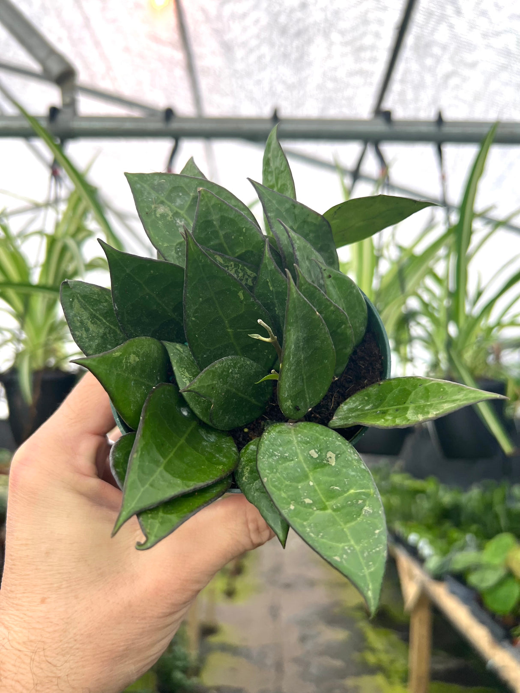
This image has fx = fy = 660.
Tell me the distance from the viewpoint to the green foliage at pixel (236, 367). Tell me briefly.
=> Approximately 233 mm.
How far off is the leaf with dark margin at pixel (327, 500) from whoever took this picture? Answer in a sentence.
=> The leaf with dark margin at pixel (327, 500) sits about 206 mm away.
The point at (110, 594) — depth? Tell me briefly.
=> Close to 306 mm.
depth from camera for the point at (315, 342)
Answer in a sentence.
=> It's roughly 224 mm from the lens.
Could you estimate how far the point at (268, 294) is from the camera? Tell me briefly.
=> 247 mm from the camera.
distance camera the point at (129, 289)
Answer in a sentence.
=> It's roughly 242 mm from the lens.
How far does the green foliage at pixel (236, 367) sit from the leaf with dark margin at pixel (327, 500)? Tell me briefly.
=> 57 mm or so.
